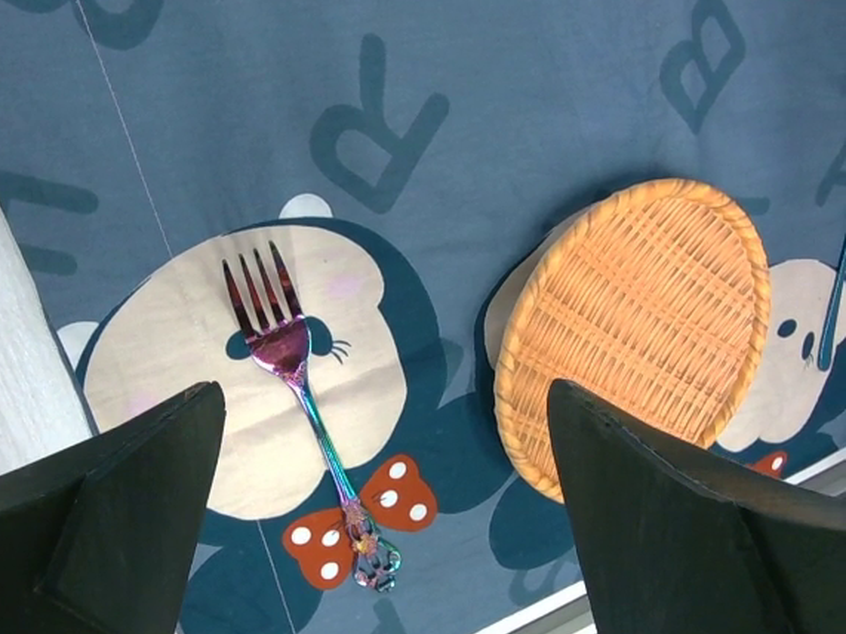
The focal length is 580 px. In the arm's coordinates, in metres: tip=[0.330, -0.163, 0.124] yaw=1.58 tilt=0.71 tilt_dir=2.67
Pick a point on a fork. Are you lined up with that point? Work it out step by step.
Fork: at (280, 344)
Spot straight below the gripper: (293, 310)
Error right in the image ≈ -0.006 m
Error up in the image ≈ -0.015 m
Image right, in the arm's axes = (cos(yaw), sin(yaw)) = (cos(1.58), sin(1.58)) = (-0.009, 1.000)
Image up, in the arm's axes = (-sin(yaw), cos(yaw)) = (-1.000, -0.009)
Move = error right × image right + error up × image up = -0.006 × (-0.009, 1.000) + (-0.015) × (-1.000, -0.009) = (0.015, -0.006) m
Target = tip + move = (0.330, -0.163) + (0.015, -0.006) = (0.345, -0.169) m
Length of the move = √(0.015² + (-0.006)²) = 0.016 m
Lined up (within 0.02 m)? 0.016 < 0.02, so yes
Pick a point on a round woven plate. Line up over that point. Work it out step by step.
Round woven plate: at (643, 307)
Spot straight below the gripper: (293, 310)
Error right in the image ≈ 0.188 m
Error up in the image ≈ -0.015 m
Image right, in the arm's axes = (cos(yaw), sin(yaw)) = (cos(1.58), sin(1.58)) = (-0.009, 1.000)
Image up, in the arm's axes = (-sin(yaw), cos(yaw)) = (-1.000, -0.009)
Move = error right × image right + error up × image up = 0.188 × (-0.009, 1.000) + (-0.015) × (-1.000, -0.009) = (0.013, 0.188) m
Target = tip + move = (0.330, -0.163) + (0.013, 0.188) = (0.343, 0.025) m
Length of the move = √(0.013² + 0.188²) = 0.188 m
Lined up already (within 0.02 m)? 0.188 ≥ 0.02, so no
